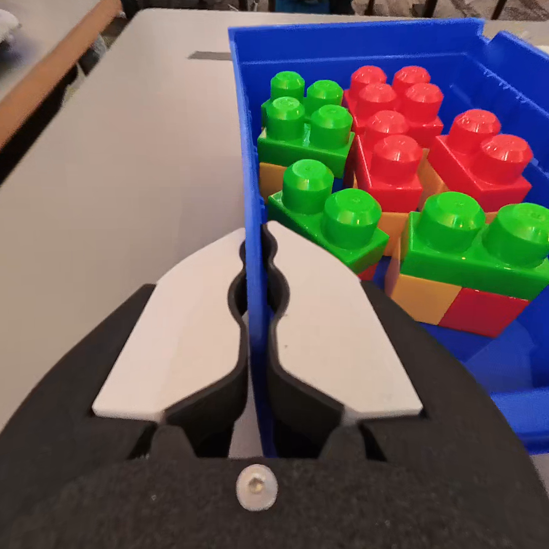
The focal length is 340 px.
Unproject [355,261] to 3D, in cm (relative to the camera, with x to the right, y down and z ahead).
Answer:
(3.9, -0.8, 16.6)

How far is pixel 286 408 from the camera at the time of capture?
7.4 centimetres

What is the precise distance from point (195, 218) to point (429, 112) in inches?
7.77

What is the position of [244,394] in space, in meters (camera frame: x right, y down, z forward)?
(-0.007, 0.026, 0.076)

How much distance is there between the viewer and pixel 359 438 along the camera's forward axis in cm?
6.1

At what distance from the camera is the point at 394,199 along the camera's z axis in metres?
0.202

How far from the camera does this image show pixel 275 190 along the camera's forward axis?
24.9 cm

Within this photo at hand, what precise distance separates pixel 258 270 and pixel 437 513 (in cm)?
7.5

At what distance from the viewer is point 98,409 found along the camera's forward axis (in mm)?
64

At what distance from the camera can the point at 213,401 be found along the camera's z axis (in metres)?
0.069

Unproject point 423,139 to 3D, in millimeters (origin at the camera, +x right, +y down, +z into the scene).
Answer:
(108, -99, 245)

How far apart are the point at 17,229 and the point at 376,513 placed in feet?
1.094

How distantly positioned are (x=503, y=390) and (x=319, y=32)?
0.903 feet

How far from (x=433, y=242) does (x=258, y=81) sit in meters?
0.206

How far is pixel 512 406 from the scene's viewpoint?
0.125 metres

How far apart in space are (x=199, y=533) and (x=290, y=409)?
31mm

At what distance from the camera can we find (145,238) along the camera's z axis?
277 millimetres

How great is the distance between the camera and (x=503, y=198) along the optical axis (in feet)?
0.665
